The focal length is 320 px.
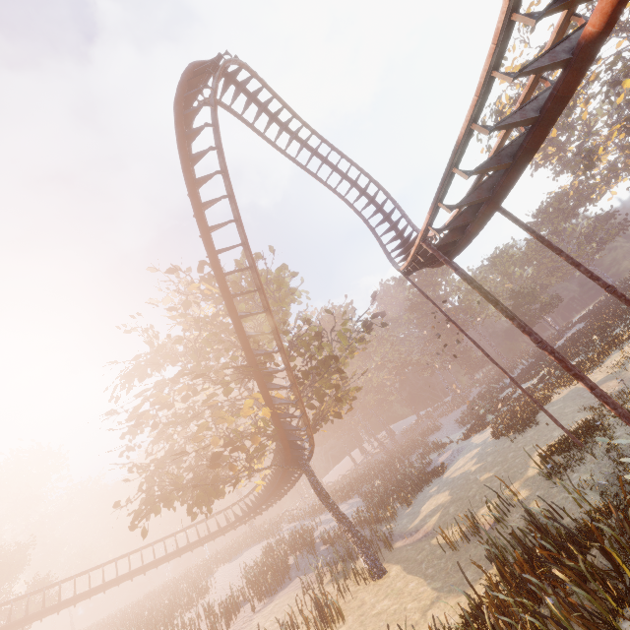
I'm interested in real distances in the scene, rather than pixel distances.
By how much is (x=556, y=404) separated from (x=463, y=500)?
976cm

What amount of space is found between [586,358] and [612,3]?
95.6ft

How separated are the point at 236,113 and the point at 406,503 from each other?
1127 inches

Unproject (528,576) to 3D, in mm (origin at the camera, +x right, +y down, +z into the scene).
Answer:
(5201, 6378, 7688)

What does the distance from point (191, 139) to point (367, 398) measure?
54.8 metres

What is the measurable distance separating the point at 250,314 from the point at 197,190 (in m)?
5.09

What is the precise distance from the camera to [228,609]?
19797 mm

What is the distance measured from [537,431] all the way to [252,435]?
672 inches

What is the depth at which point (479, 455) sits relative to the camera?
23062mm

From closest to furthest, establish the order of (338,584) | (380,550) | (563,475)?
1. (563,475)
2. (338,584)
3. (380,550)

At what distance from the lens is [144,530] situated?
14555mm

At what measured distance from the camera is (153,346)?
1670cm

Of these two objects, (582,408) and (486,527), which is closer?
(486,527)

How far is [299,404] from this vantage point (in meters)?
14.6

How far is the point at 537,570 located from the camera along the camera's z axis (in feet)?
27.2

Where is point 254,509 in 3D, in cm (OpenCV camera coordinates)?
(-521, 1674, 2712)

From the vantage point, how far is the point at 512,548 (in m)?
11.0

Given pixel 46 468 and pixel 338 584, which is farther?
pixel 46 468

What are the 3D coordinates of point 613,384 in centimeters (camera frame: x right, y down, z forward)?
(1750, 407, 1845)

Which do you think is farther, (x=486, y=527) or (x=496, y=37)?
(x=486, y=527)

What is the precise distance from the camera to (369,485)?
37.2m

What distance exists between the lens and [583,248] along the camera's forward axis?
175ft

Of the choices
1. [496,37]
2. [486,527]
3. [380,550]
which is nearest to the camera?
[496,37]
